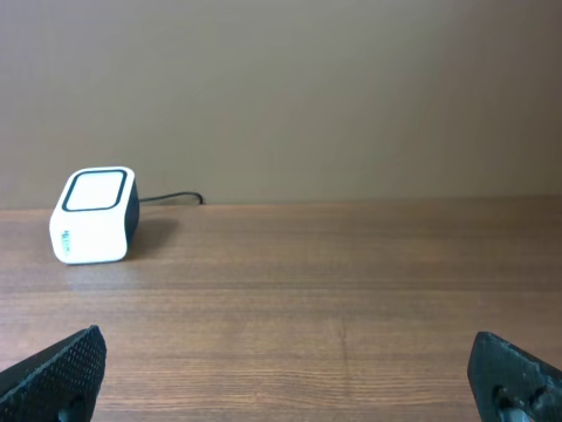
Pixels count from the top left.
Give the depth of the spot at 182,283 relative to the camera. Somewhere near 43.7 cm.
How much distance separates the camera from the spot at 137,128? Maybe 58.1 cm.
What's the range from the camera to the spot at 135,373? Around 32.2 cm.
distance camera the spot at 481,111 The spot at 481,111 sits about 57.0 cm away.
